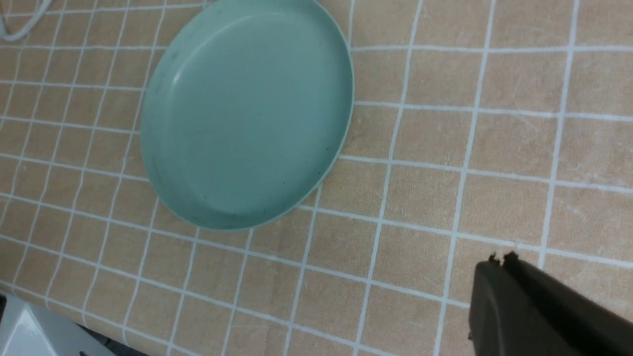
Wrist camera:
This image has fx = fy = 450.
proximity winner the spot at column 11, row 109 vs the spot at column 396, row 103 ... The spot at column 396, row 103
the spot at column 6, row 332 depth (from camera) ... 17.1 inches
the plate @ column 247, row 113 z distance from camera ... 13.9 inches
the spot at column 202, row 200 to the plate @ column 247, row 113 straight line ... 3.0 inches
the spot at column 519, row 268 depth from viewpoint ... 4.0 inches
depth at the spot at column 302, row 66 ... 13.4 inches
